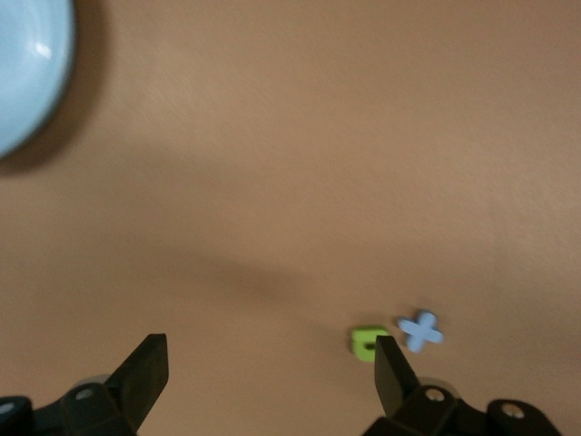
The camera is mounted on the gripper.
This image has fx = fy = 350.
What planar move lines the claw up with the blue plate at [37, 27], no forward motion? Use metres. Digits only. Positive means right and down.
-0.167, -0.189
Would the hand remain short of the blue plate following a 0.18 metres forward move along its axis? True or false?
False.
What is the distance that the fingertips are from the blue cross? Use metres. Digits only.
0.126
